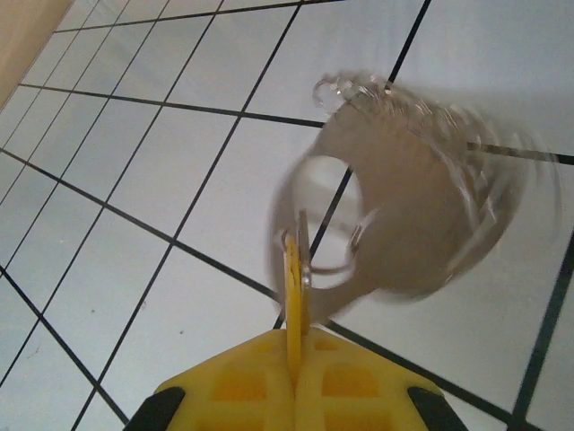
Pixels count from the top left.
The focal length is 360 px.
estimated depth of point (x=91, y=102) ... 385 mm
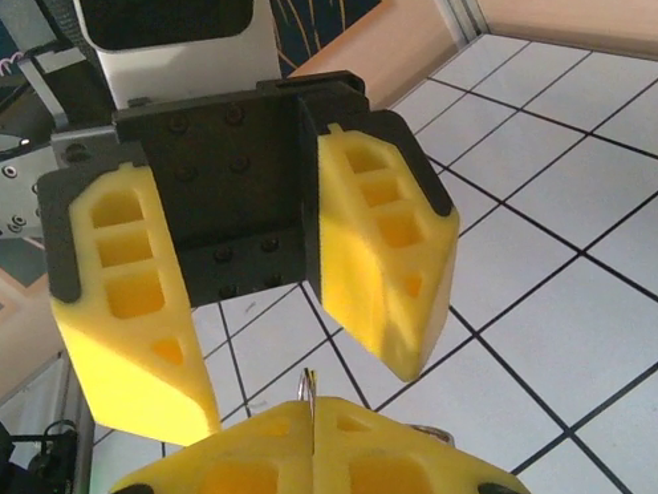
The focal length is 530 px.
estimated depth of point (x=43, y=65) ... 203 mm
